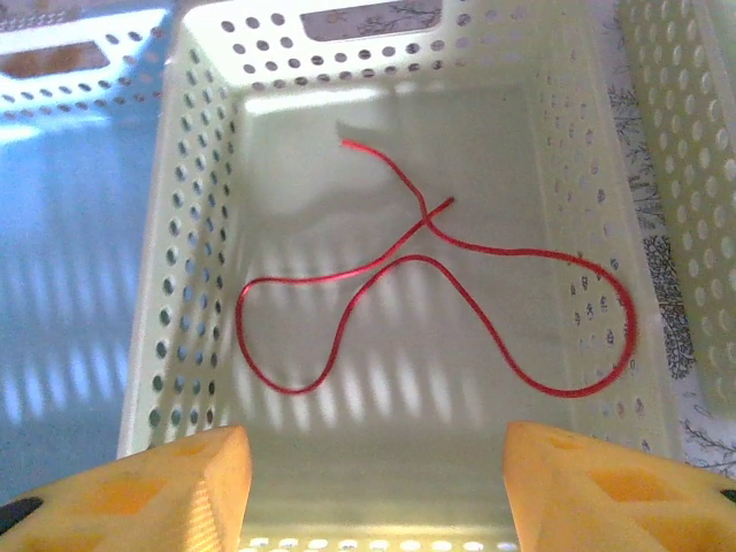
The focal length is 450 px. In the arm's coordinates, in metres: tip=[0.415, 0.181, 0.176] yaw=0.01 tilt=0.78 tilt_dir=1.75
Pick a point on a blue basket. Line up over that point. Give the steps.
Blue basket: pixel (77, 129)
Spot straight below the gripper: (424, 434)
Gap right in the picture ≈ -0.248 m
Gap up in the picture ≈ 0.221 m
Picture right, in the arm's axes = (cos(yaw), sin(yaw)) = (cos(0.01), sin(0.01)) = (1.000, 0.010)
Picture up, in the arm's axes = (-sin(yaw), cos(yaw)) = (-0.010, 1.000)
Move = gap right × picture right + gap up × picture up = -0.248 × (1.000, 0.010) + 0.221 × (-0.010, 1.000) = (-0.250, 0.219) m
Target = tip + move = (0.415, 0.181) + (-0.250, 0.219) = (0.165, 0.400) m
Length of the move = √((-0.250)² + 0.219²) = 0.332 m
Lined up already (within 0.02 m)? 0.332 ≥ 0.02, so no
